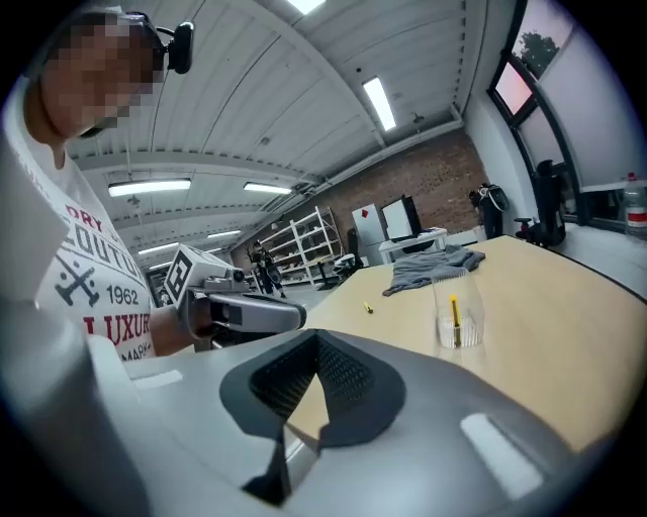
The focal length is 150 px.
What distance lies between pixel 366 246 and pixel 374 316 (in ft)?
10.78

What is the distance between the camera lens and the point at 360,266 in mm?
3197

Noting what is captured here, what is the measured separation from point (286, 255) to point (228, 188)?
9.833 ft

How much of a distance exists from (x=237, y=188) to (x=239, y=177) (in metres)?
0.48

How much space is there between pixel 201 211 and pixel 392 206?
4332 mm

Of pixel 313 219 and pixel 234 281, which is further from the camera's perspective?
pixel 313 219

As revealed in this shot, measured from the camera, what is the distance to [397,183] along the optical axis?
3.25 meters

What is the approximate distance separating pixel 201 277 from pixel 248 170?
118.04 inches

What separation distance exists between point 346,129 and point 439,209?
260.7 centimetres

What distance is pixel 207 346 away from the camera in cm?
17.5

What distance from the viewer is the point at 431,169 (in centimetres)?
272.9

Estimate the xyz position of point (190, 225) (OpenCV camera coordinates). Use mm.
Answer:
(-3965, -951, 3797)

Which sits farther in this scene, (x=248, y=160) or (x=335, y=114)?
(x=248, y=160)

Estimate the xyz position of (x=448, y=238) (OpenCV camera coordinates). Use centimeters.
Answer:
(291.2, -41.1, 288.8)

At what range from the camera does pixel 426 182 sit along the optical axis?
2880 mm

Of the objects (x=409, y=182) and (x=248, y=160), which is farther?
(x=409, y=182)

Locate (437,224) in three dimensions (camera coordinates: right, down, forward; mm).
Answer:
(2668, -737, 2973)

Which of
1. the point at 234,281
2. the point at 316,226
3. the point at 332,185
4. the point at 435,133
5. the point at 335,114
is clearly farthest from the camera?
the point at 316,226

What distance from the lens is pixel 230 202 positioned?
3.72 metres

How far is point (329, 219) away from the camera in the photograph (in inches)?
179.69

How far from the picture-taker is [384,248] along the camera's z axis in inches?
72.70

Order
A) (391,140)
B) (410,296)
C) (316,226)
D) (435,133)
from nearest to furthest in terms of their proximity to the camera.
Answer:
(410,296)
(435,133)
(391,140)
(316,226)

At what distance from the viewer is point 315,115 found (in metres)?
1.85
